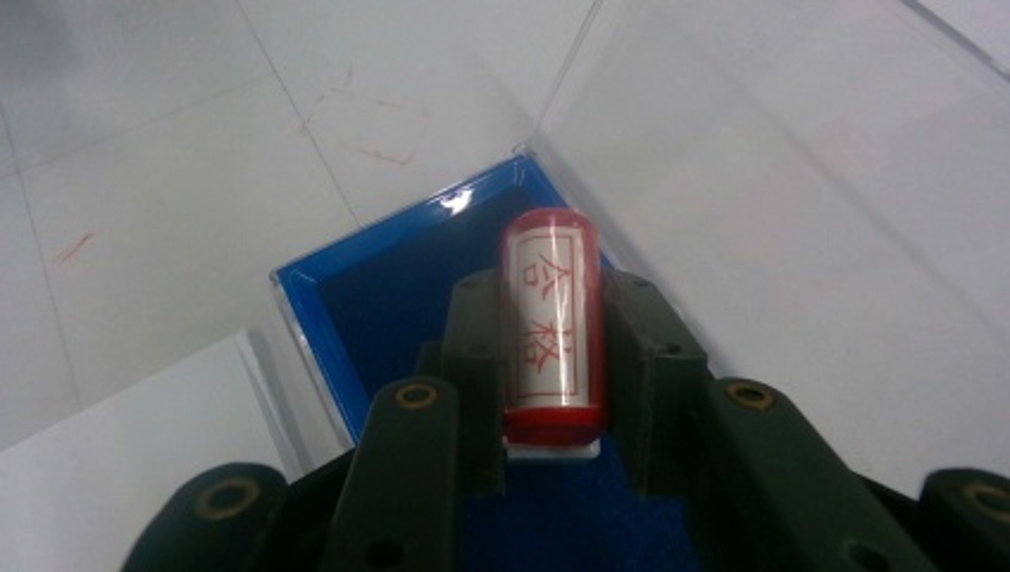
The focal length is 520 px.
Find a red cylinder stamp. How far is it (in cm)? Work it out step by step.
Pixel: (549, 327)
Endpoints: (550, 208), (557, 451)
Apparent size = √((557 - 550)² + (451 - 208)²) = 243 px
Physical size ≈ 4.7 cm
Distance = focal length · physical size / apparent size = 520 · 4.7 / 243 = 10.1 cm
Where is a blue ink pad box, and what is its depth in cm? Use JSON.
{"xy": [382, 287], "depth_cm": 14.3}
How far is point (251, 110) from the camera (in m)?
0.19
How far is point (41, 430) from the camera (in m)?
0.14
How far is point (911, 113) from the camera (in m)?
0.19
